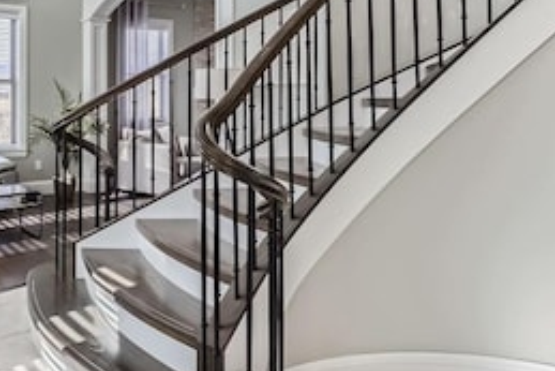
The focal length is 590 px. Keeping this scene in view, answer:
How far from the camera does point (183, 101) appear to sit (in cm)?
937

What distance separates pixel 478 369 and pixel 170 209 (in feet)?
5.34

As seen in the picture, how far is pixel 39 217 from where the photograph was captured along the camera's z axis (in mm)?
5679

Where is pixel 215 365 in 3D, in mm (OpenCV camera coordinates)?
(-235, 609, 2149)

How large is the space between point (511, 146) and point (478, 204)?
0.27 meters

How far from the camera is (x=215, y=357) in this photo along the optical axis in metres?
2.15

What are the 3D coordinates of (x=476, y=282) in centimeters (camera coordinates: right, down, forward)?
(81, 38, 277)

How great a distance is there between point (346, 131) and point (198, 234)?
968 mm

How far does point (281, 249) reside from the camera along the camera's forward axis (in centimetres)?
207

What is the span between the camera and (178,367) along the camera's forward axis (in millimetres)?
2409

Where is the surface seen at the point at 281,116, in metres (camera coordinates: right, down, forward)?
(0.00, -0.48, 4.01)

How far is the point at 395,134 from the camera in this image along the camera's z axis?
2.50 meters

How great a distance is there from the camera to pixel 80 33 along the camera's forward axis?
23.0 feet

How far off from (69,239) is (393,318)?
2.12 m

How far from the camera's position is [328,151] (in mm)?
2981

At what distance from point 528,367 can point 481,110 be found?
110cm

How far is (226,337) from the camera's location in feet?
7.20
